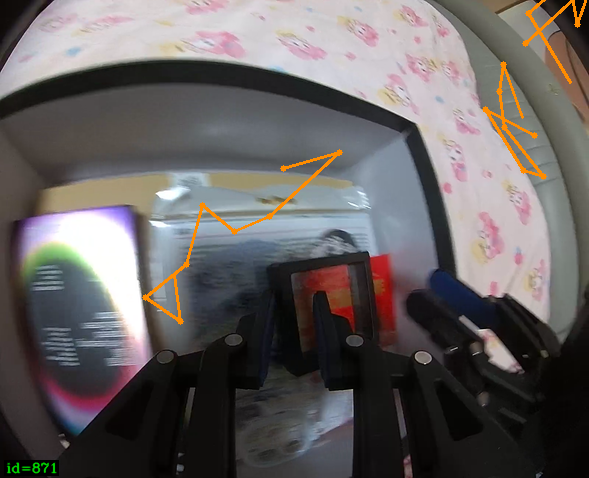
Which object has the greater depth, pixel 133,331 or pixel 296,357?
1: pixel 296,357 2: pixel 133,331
1
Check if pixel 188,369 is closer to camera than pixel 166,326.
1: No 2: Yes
2
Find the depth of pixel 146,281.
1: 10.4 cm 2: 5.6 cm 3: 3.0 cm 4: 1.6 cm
1
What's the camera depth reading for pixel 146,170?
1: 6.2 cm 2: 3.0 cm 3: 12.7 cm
3
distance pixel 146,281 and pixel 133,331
3.0 cm
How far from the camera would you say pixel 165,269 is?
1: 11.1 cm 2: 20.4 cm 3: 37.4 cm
1
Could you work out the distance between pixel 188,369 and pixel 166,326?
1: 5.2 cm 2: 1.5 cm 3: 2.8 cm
1
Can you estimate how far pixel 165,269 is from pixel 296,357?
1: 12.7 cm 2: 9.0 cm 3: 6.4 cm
2
